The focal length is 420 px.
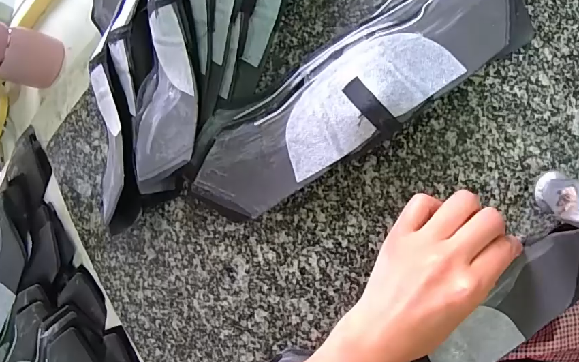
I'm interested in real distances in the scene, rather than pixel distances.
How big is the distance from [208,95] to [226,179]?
0.074m

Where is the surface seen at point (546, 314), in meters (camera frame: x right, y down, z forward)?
(0.192, 0.101, 0.263)

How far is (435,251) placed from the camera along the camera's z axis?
241 millimetres

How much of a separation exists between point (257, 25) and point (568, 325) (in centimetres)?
43.4

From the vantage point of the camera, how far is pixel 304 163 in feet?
1.045

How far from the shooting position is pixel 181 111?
0.344 meters

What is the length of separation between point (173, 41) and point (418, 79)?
0.189 metres

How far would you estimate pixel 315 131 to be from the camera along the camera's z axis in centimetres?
30.7

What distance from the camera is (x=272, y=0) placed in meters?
0.352

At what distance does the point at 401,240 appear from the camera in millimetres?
262

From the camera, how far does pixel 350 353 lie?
26.2 cm

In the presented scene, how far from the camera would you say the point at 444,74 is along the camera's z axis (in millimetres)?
287

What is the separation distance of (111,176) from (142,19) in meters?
0.155

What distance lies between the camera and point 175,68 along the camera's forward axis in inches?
13.25

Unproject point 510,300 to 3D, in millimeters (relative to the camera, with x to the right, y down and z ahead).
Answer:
(165, 90, 276)

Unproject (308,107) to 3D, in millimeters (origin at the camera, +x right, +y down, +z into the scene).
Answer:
(13, -54, 307)

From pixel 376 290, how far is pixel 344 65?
0.158 meters
